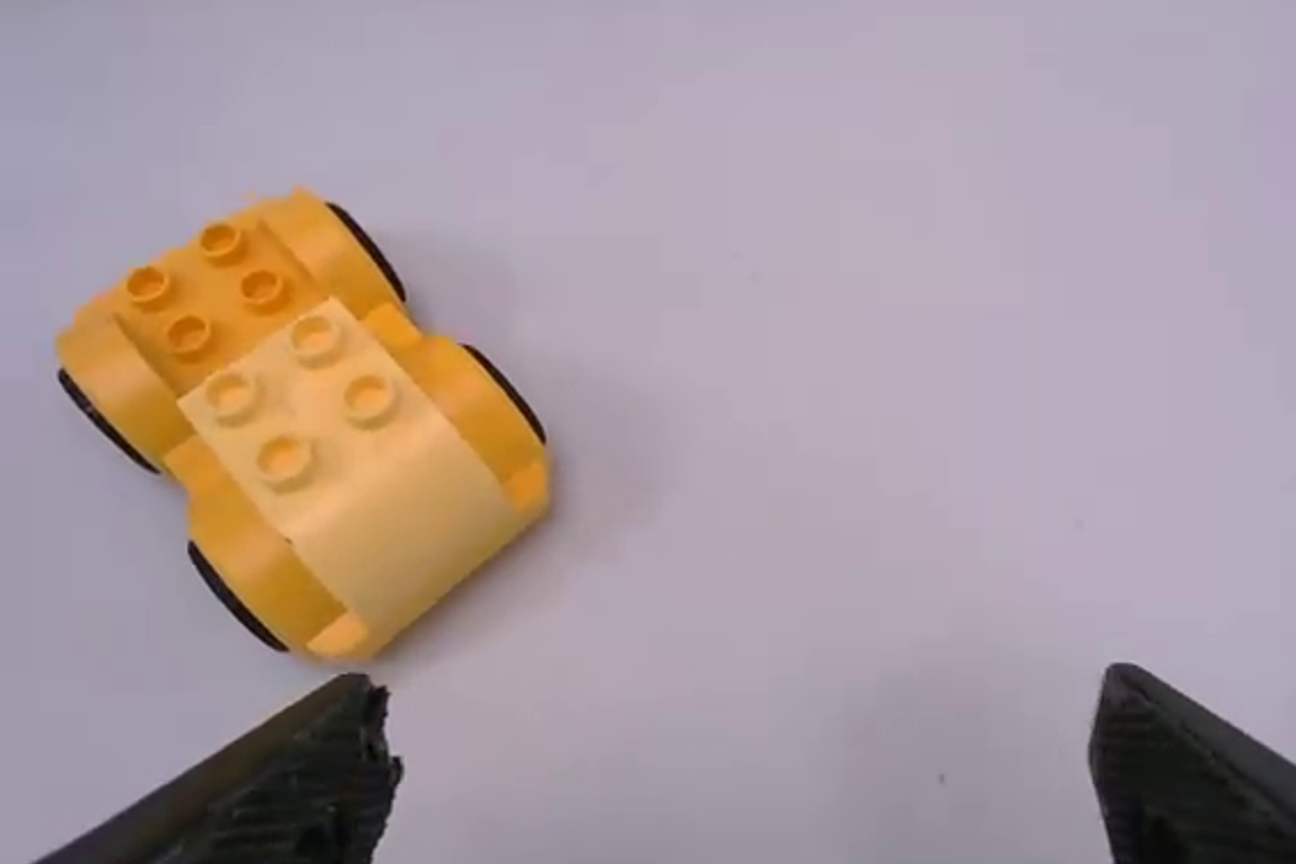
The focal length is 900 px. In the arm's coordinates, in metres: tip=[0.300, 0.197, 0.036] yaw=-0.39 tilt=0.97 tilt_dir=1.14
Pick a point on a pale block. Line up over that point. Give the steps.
Pale block: at (355, 453)
Spot straight below the gripper: (720, 794)
Error right in the picture ≈ -0.062 m
Error up in the picture ≈ 0.048 m
Picture right, in the arm's axes = (cos(yaw), sin(yaw)) = (cos(-0.39), sin(-0.39)) = (0.925, -0.380)
Picture up, in the arm's axes = (-sin(yaw), cos(yaw)) = (0.380, 0.925)
Move = error right × picture right + error up × picture up = -0.062 × (0.925, -0.380) + 0.048 × (0.380, 0.925) = (-0.039, 0.068) m
Target = tip + move = (0.300, 0.197) + (-0.039, 0.068) = (0.261, 0.265) m
Length of the move = √((-0.039)² + 0.068²) = 0.078 m
Lined up before the move (within 0.02 m)? 0.078 ≥ 0.02, so no
